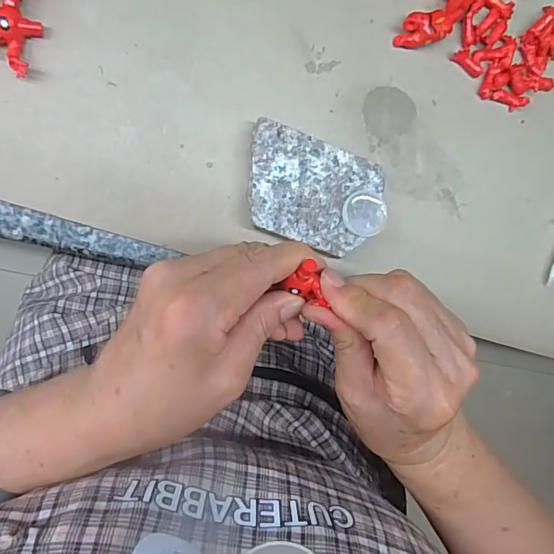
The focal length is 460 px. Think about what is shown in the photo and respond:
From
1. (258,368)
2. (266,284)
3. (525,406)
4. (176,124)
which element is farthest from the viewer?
(525,406)

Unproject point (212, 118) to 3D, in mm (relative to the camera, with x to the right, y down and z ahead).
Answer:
(-38, -94, 276)

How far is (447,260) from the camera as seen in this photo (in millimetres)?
313

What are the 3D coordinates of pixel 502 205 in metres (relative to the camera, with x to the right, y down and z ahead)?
(0.152, -0.048, 0.309)

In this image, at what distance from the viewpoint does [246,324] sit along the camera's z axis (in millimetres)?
215

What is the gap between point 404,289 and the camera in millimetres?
206

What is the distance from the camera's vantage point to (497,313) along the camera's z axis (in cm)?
32.8

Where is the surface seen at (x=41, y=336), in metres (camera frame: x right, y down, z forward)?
(-0.195, 0.050, 0.375)

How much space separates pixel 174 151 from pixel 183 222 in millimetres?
42

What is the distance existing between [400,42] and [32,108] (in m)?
0.221

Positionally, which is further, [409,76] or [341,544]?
[409,76]

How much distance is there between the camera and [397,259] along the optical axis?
0.305 metres

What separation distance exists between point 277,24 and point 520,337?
26.9cm

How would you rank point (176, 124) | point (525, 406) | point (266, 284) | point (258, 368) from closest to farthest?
point (266, 284) → point (176, 124) → point (258, 368) → point (525, 406)

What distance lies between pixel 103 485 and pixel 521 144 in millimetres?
322

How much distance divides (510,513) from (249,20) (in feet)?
1.117

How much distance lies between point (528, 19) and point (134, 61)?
0.826 ft

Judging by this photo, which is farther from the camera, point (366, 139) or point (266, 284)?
point (366, 139)

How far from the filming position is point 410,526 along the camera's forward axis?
0.244 metres

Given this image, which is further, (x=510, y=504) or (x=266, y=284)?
(x=510, y=504)

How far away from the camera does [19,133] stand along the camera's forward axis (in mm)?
258

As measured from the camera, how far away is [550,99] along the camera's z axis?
0.307 m

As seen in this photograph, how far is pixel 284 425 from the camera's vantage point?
0.328 metres
